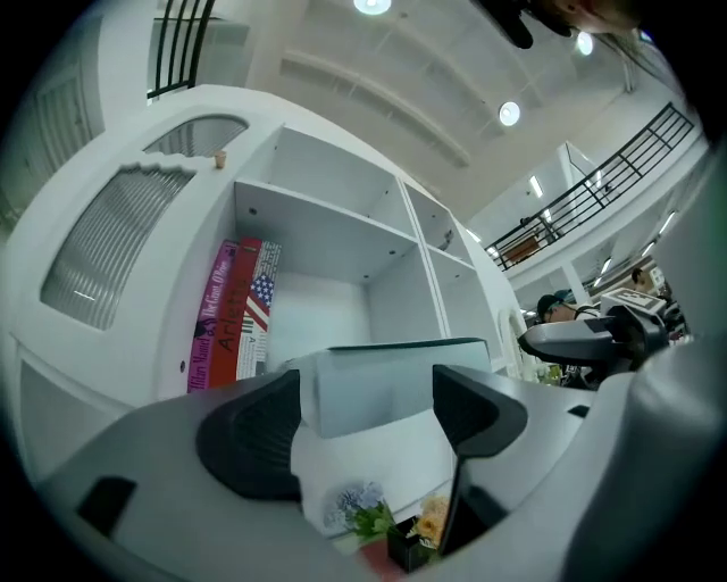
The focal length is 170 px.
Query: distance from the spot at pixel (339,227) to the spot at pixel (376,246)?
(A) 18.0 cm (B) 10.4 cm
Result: (B)
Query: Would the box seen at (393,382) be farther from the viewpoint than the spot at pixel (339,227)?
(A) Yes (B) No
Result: (B)
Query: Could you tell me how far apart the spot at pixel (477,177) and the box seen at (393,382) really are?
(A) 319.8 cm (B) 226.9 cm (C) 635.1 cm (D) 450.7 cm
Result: (C)
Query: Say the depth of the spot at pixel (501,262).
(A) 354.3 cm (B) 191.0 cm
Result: (A)
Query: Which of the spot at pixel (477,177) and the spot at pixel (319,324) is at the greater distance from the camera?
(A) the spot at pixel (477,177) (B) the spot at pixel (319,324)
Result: (A)
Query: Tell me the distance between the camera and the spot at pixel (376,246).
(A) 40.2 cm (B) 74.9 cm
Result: (A)
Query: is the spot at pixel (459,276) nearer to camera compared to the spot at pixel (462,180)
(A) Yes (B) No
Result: (A)
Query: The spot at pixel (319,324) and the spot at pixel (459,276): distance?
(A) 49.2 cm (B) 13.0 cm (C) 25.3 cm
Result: (A)
